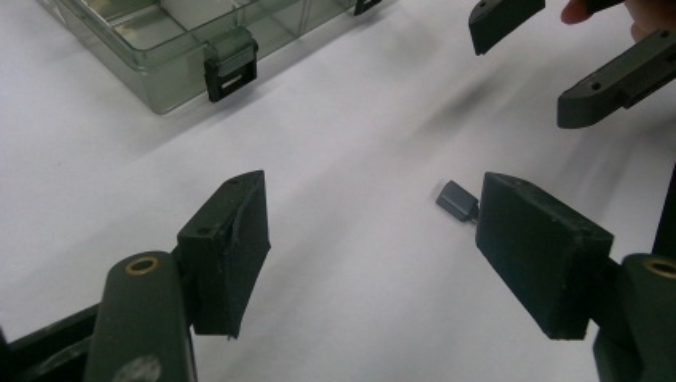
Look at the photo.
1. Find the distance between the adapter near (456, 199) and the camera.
The adapter near (456, 199) sits about 0.176 m away.
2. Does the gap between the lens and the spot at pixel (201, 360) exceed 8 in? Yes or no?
No
